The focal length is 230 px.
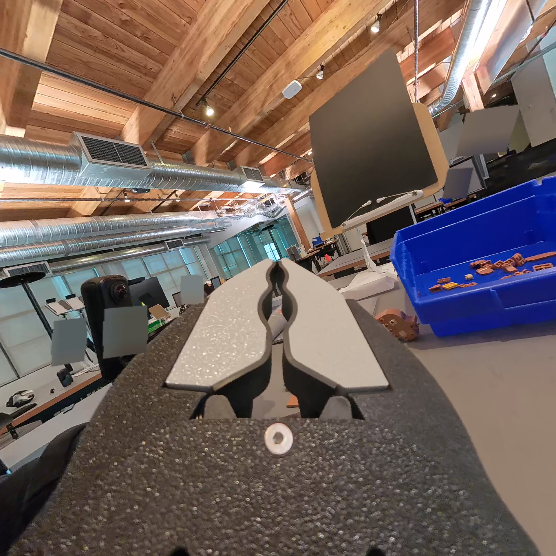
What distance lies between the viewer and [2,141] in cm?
194.9

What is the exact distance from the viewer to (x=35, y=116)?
258.2cm

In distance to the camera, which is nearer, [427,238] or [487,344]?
[487,344]

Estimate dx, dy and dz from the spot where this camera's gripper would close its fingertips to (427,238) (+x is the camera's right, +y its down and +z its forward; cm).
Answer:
(29.4, -6.8, 31.4)

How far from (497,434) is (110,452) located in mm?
201

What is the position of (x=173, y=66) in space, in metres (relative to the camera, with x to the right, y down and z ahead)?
(-1.143, -2.316, 2.554)

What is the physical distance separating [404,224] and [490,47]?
13.980 feet

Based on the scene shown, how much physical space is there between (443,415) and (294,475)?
41 mm

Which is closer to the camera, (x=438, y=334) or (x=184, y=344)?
(x=184, y=344)

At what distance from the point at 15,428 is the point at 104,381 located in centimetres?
41.0

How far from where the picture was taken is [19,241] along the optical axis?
3.699m

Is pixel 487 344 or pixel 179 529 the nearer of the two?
pixel 179 529

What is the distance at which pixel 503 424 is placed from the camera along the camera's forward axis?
14.6cm

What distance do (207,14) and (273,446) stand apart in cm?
340.0

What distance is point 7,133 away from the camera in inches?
88.85

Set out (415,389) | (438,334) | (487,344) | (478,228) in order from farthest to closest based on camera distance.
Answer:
(478,228) > (438,334) > (487,344) > (415,389)

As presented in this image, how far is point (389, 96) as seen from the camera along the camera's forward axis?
0.615 m

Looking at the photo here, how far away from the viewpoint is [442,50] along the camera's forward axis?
3950mm

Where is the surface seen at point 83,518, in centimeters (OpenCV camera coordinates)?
(-3.3, 4.0, 3.9)

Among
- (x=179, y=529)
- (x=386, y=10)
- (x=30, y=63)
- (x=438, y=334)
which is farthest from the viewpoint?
(x=386, y=10)

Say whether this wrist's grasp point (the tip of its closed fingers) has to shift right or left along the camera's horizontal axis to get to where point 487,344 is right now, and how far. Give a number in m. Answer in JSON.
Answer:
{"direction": "right", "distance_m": 0.195}

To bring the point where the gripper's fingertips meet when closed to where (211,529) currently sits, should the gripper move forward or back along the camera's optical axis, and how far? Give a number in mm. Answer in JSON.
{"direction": "back", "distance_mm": 106}

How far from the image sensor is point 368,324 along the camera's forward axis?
84 millimetres

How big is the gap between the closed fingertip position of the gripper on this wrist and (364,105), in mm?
747

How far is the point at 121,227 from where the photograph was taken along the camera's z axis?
188.86 inches

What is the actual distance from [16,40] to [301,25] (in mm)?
2795

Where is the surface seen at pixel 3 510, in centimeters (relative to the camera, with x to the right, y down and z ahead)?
(-22.5, 19.1, 19.1)
